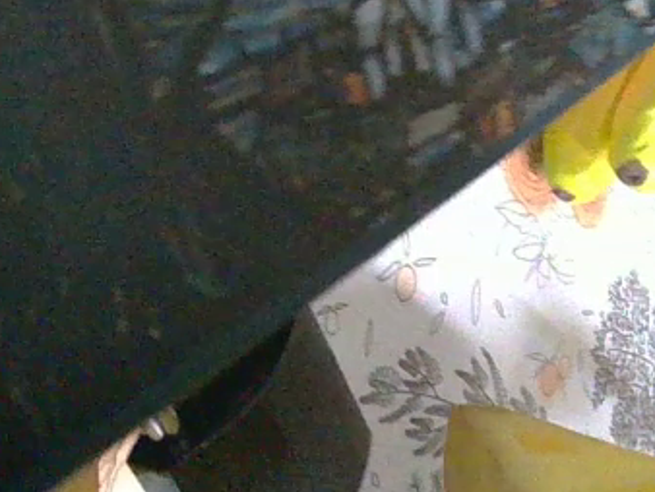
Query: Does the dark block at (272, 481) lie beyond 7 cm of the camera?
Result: yep
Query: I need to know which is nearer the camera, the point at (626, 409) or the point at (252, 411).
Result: the point at (252, 411)
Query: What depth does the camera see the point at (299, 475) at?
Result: ~10 cm
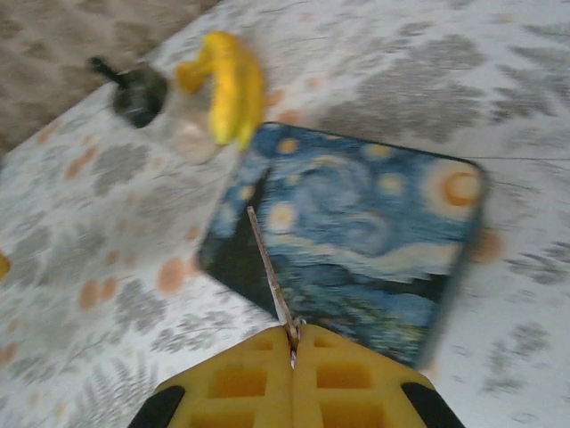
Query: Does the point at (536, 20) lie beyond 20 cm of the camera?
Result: yep
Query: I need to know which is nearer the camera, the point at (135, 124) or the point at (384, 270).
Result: the point at (384, 270)
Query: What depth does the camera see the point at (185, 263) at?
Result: ~38 cm
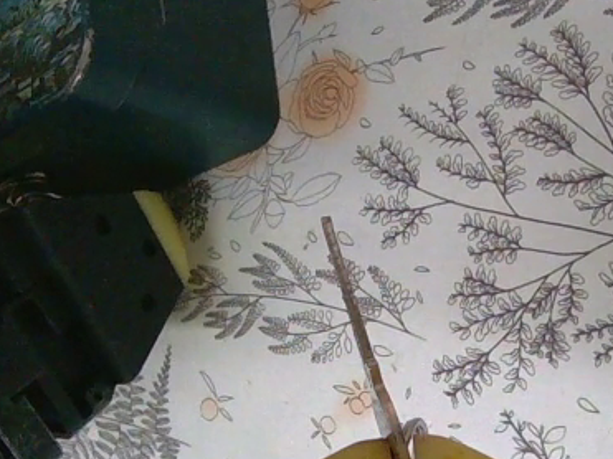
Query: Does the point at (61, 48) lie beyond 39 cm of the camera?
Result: nope
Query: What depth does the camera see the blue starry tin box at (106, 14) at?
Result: ~17 cm
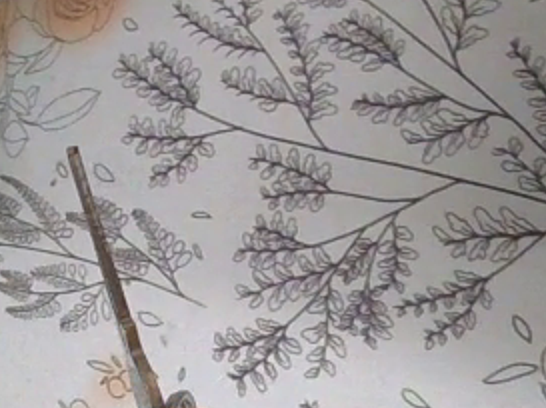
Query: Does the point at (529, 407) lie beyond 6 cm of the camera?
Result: yep
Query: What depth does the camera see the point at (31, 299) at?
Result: ~20 cm
